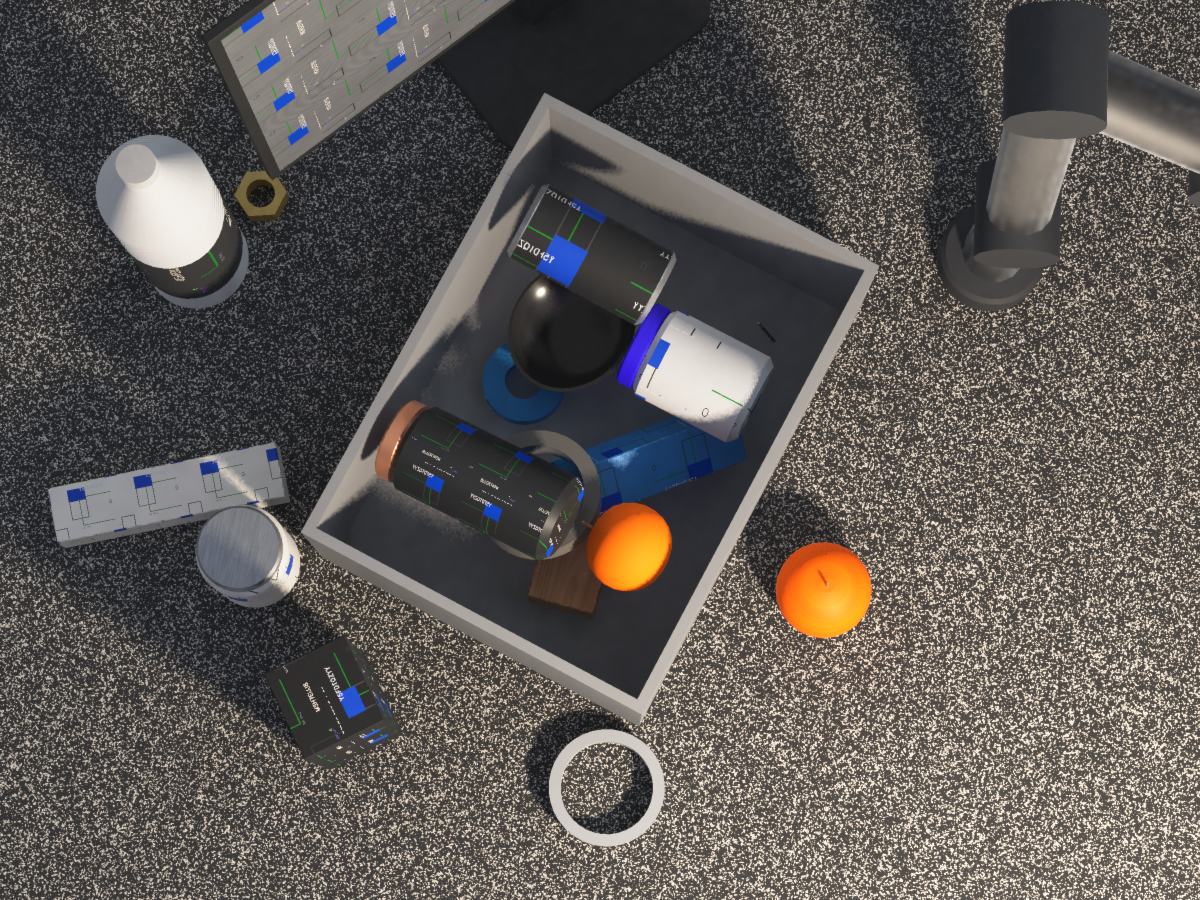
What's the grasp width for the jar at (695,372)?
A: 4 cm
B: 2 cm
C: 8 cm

C: 8 cm

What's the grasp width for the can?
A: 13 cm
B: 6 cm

B: 6 cm

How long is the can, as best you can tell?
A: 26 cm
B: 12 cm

B: 12 cm

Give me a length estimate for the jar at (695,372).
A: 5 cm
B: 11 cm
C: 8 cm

B: 11 cm

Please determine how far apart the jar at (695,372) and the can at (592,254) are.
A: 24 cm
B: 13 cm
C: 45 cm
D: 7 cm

B: 13 cm

